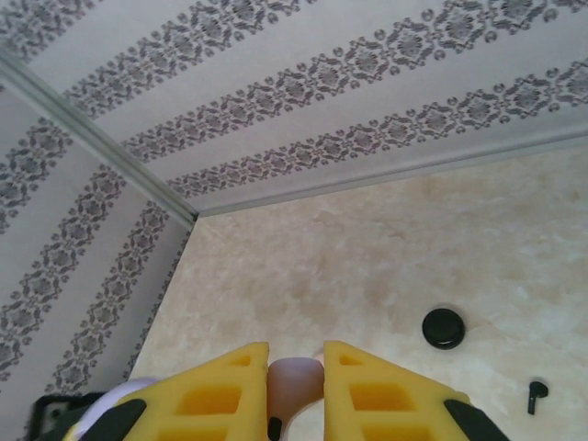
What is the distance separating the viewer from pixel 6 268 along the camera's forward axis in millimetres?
612

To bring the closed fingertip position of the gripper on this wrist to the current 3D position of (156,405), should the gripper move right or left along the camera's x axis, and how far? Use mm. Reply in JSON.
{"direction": "left", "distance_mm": 25}

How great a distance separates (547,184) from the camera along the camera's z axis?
1.566 ft

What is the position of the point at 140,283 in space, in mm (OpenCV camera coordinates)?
(-350, 134, 818)

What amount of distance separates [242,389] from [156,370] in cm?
69.0

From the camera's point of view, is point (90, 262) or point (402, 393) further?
point (90, 262)

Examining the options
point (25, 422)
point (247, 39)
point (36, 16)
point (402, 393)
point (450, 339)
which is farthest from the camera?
point (25, 422)

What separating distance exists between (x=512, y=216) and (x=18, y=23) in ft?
2.638

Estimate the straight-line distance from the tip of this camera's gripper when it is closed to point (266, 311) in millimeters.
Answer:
528

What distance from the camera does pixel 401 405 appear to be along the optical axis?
71mm

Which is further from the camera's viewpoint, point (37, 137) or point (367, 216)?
point (37, 137)

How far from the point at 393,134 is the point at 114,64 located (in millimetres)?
483

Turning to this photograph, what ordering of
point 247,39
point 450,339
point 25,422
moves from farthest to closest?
point 25,422 > point 247,39 > point 450,339

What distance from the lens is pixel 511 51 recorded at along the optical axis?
0.443 meters

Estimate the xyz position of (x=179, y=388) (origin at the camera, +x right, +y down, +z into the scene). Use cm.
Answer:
(-2.2, 3.1, 6.9)

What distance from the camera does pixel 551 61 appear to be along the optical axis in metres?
0.441

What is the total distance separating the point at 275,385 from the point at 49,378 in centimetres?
74.5

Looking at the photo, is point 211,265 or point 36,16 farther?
point 211,265

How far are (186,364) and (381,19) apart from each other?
61.4 cm

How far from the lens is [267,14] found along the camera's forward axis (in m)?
0.475

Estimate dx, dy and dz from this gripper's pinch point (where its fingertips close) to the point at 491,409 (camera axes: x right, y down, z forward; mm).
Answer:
(205, 157, 279)

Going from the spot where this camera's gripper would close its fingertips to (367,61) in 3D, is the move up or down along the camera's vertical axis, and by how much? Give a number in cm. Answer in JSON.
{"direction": "up", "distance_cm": 26.1}

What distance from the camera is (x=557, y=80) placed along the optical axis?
0.458 meters

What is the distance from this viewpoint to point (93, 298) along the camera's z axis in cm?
72.7

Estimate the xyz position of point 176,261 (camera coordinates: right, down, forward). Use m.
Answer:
(-0.295, 0.093, 0.908)

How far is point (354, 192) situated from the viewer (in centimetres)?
65.9

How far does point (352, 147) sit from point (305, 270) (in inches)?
9.05
